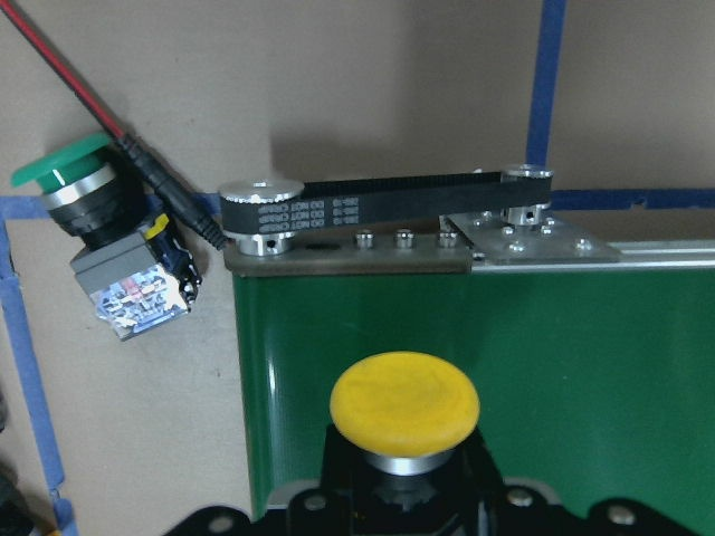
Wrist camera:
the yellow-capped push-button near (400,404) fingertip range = 0.031 metres
